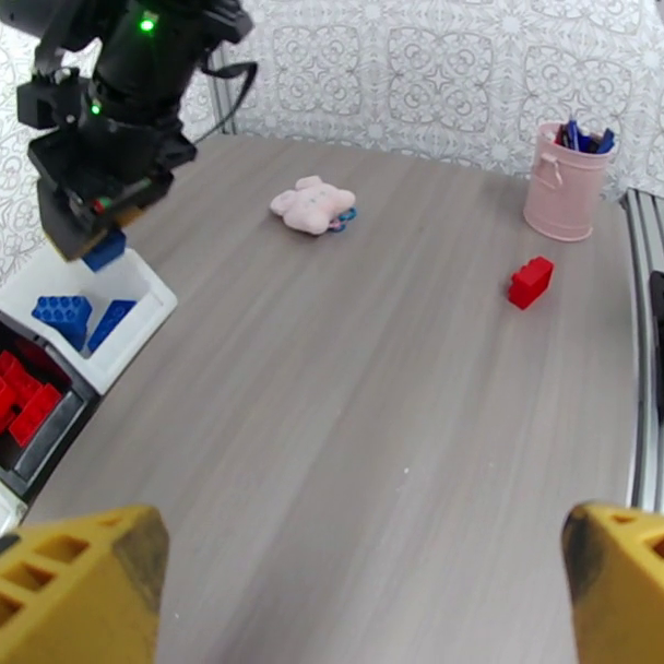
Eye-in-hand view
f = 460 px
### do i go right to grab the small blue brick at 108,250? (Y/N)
N

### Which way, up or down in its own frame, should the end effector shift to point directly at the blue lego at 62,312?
down

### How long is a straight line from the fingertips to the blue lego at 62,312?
390 millimeters

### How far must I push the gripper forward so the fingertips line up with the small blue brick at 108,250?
211 millimeters

